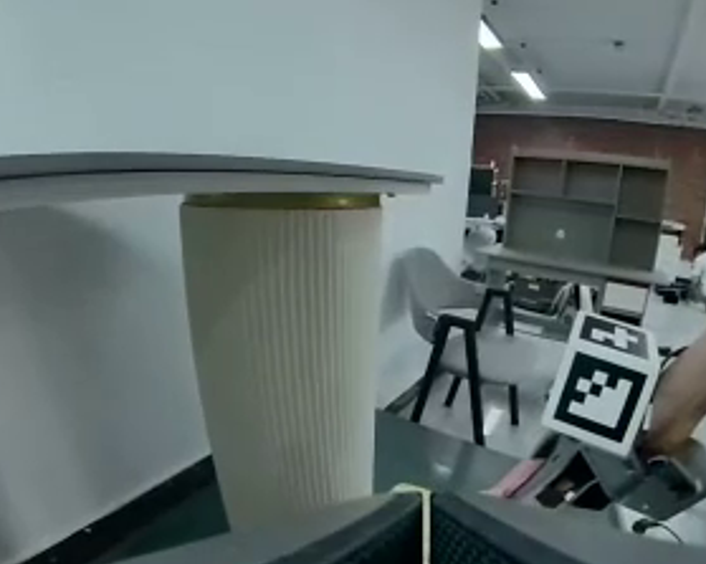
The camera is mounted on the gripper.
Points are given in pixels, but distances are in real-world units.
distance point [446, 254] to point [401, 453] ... 1.086 m.
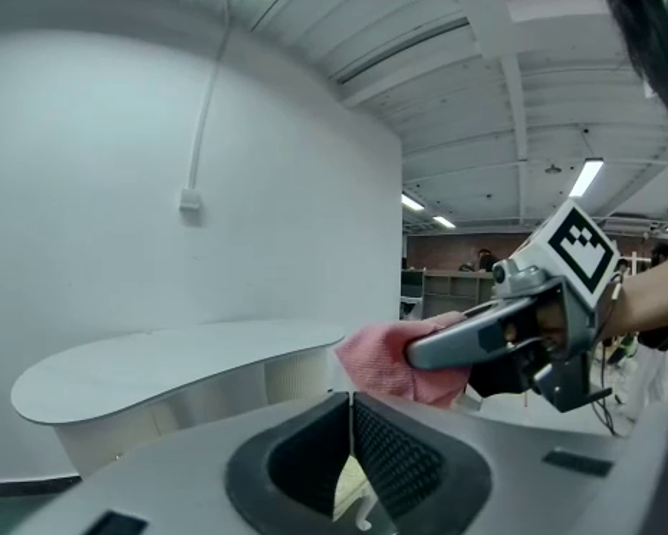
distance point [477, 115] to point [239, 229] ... 2.434 m.
